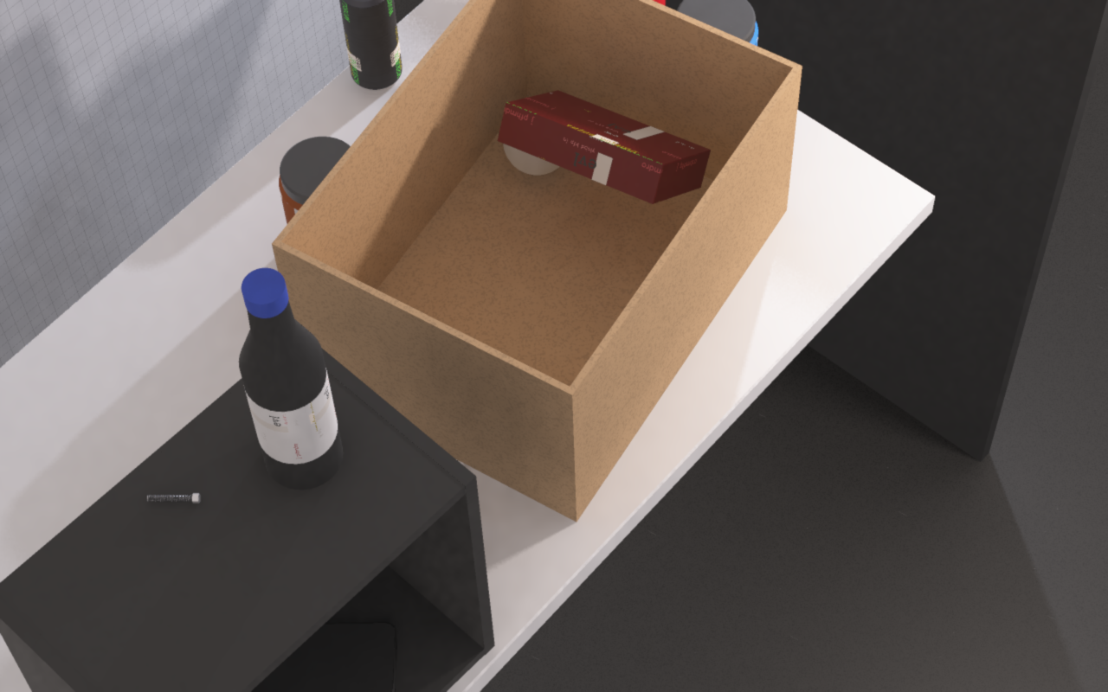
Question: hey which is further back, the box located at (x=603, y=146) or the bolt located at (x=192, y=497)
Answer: The box

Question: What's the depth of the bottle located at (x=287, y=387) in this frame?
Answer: 1.58m

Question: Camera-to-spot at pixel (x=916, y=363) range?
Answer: 2.99m

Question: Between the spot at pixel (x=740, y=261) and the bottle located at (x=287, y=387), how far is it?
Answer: 0.67m

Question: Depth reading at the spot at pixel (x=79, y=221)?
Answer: 2.59m

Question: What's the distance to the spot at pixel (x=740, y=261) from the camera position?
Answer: 2.13m

